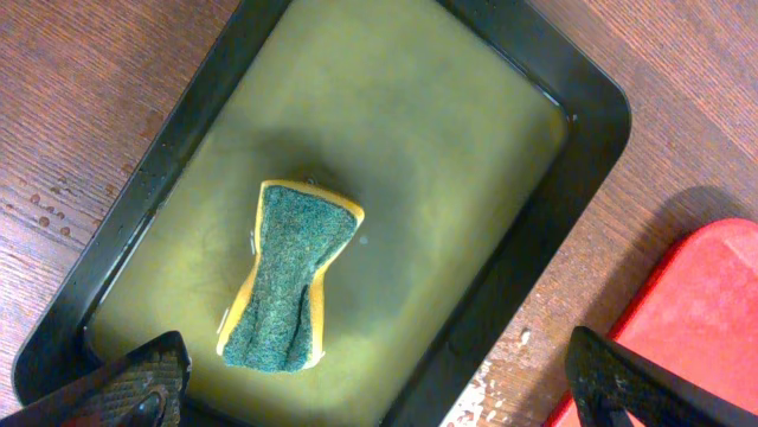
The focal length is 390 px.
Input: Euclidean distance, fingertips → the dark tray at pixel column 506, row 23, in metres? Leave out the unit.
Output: 0.182
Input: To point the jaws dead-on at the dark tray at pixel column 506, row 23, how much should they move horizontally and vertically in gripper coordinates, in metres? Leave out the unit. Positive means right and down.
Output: 0.066, -0.074
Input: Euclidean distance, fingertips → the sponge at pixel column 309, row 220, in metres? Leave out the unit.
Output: 0.096
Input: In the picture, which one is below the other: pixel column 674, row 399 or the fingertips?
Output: pixel column 674, row 399
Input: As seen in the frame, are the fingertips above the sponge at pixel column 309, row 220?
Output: no
